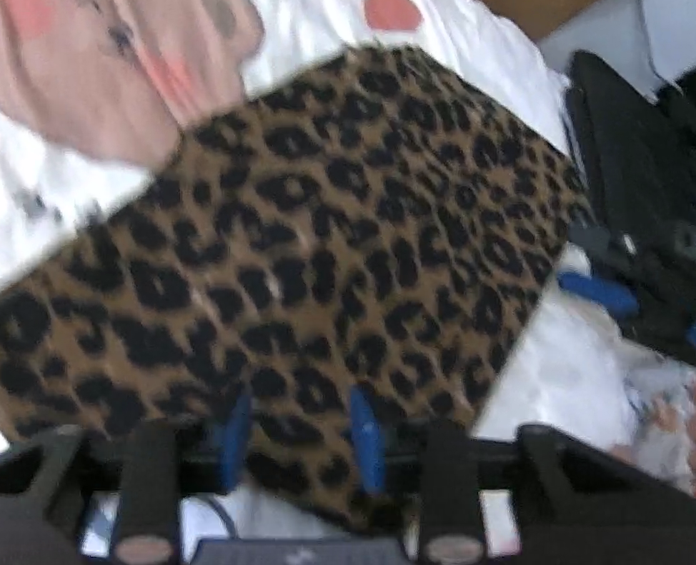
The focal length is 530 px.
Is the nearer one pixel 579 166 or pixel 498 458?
pixel 498 458

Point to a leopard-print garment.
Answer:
(306, 238)

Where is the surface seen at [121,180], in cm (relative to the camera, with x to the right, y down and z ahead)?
(-10.6, -4.8, 22.7)

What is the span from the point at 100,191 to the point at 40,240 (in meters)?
0.04

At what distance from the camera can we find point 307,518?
0.706ft

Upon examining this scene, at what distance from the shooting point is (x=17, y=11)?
8.46 inches

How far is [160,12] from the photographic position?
0.874 feet

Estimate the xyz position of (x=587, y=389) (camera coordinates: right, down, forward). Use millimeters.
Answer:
(176, 78, 353)

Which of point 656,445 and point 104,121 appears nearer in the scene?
point 104,121

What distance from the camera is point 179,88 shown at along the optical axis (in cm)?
25.7

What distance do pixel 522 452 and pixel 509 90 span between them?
1.332ft

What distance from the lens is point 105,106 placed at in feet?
0.76

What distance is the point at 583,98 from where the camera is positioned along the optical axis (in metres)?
0.45

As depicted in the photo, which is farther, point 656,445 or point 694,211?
point 694,211

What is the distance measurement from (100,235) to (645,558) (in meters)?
0.21

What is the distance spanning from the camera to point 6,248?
18.8 centimetres

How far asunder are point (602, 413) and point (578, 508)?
33.5cm

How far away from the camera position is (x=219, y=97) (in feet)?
0.89
